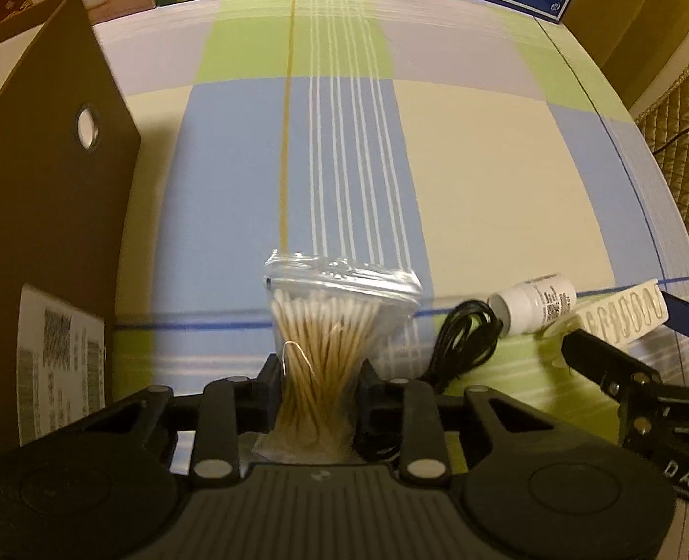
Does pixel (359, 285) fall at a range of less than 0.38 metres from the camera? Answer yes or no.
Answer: yes
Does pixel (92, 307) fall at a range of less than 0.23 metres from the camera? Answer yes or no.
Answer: yes
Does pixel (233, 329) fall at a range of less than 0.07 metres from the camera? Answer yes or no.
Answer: no
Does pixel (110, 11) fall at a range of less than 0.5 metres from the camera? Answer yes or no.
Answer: yes
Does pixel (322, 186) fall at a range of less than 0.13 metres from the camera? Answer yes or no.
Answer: no
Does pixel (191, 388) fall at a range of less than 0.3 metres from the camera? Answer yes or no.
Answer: yes
